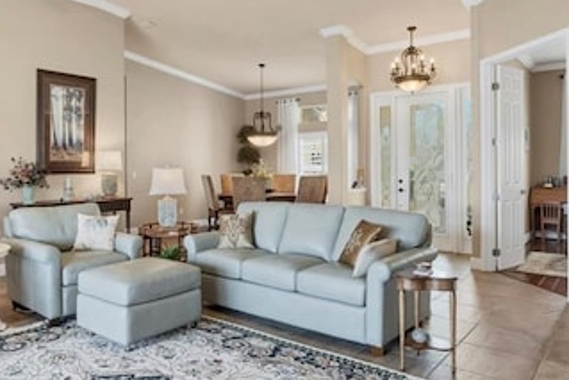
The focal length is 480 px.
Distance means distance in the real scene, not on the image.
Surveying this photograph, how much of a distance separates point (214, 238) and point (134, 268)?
1089 millimetres

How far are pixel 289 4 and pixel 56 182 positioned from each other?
11.8 feet

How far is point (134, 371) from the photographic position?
114 inches

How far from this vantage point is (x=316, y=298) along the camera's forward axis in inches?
138

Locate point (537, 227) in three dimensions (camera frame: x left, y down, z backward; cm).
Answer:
(-384, 55, -786)

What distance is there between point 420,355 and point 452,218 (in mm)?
4472

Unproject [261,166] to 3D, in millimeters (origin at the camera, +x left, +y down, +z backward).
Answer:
(571, -544, -10737)

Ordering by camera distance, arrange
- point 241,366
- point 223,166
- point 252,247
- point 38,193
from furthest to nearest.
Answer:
1. point 223,166
2. point 38,193
3. point 252,247
4. point 241,366

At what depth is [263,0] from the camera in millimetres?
5752

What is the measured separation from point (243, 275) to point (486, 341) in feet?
5.98

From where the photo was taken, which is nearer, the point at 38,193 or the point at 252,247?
the point at 252,247

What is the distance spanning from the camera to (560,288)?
5.21m

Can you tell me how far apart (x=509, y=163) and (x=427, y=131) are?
1.67 meters

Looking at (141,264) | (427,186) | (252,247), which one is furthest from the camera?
(427,186)

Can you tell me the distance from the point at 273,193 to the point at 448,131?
3267 millimetres

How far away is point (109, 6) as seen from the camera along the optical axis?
233 inches

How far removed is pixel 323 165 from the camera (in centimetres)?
1058

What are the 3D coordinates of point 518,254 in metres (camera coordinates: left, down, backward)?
(-2.90, 0.79, -6.43)

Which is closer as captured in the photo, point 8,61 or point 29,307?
point 29,307

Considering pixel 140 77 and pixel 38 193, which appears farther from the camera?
pixel 140 77

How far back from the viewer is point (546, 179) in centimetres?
810

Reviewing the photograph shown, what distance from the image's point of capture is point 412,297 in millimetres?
3609

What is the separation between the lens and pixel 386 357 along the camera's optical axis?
329 cm
